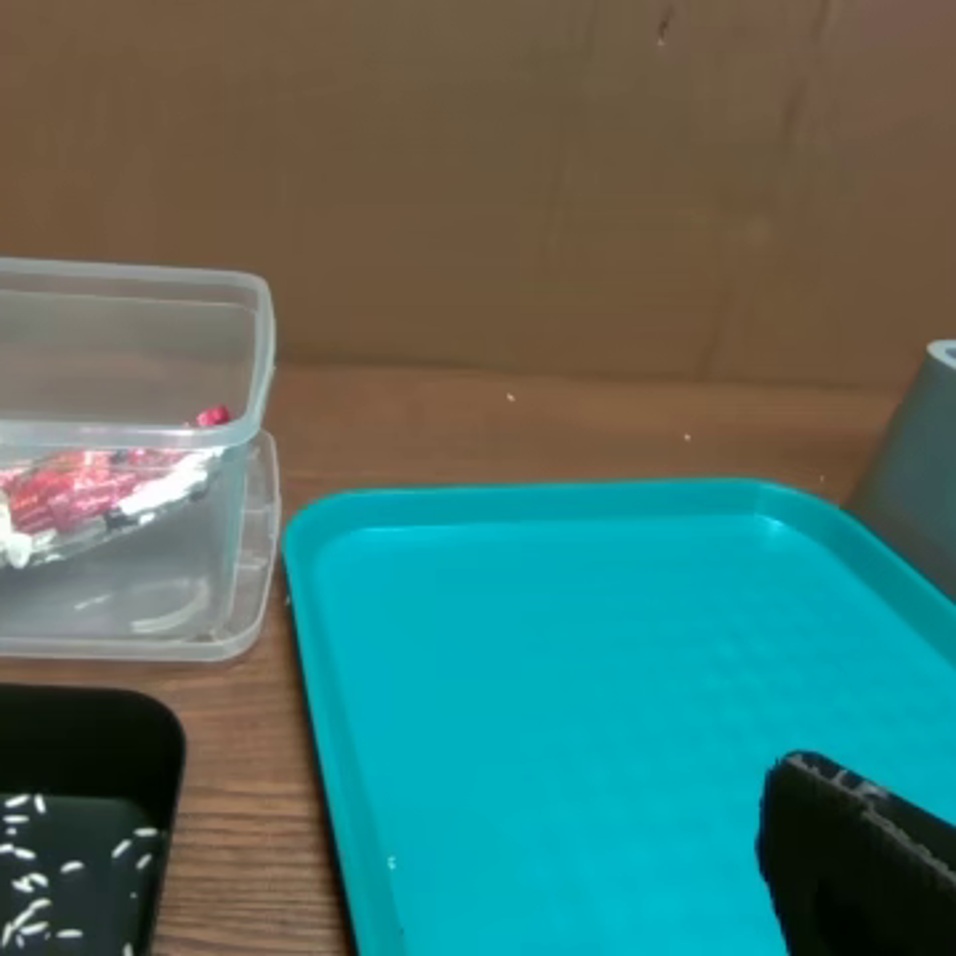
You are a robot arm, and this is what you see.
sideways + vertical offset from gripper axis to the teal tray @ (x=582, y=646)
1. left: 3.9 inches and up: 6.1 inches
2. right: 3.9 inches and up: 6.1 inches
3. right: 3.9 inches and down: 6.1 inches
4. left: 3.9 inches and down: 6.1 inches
3. right: 3.9 inches and down: 6.1 inches
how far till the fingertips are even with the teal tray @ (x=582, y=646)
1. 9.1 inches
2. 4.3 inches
1. 9.1 inches
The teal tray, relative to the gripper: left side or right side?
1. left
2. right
2. right
